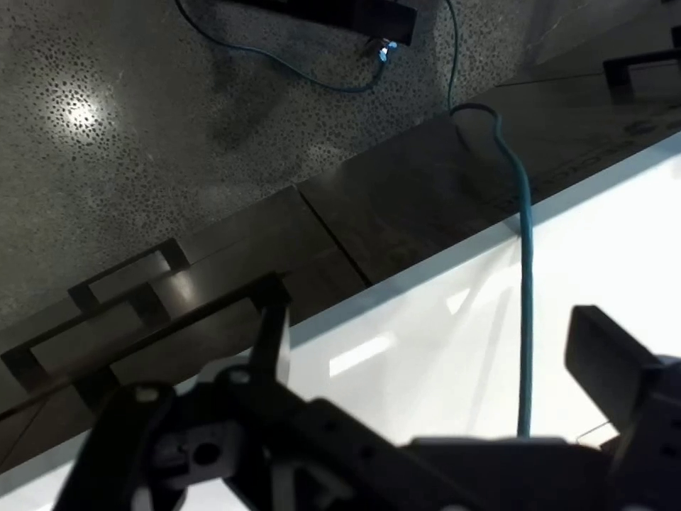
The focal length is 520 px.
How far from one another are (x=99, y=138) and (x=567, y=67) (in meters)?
0.977

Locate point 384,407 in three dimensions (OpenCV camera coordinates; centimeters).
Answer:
(3.6, 12.6, 42.9)

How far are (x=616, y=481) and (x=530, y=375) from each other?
12.17 inches

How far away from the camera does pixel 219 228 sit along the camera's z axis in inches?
42.45

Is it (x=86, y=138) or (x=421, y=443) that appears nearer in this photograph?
(x=421, y=443)

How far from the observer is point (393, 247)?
493 millimetres

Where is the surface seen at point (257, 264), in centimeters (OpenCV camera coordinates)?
(-10.4, 1.1, 64.6)

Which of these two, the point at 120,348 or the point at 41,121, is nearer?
the point at 120,348

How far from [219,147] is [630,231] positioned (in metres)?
0.935

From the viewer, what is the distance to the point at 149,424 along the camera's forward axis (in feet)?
0.322

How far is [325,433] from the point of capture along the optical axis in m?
0.090

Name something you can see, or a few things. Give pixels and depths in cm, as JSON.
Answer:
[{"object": "speckled grey floor", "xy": [53, 198], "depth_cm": 114.8}]

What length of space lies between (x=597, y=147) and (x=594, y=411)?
24.6 centimetres

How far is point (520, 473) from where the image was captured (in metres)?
0.089

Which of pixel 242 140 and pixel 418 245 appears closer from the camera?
pixel 418 245

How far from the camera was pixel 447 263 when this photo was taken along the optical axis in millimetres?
414

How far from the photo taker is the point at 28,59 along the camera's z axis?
1.063m

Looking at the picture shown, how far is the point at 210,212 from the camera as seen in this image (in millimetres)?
1212
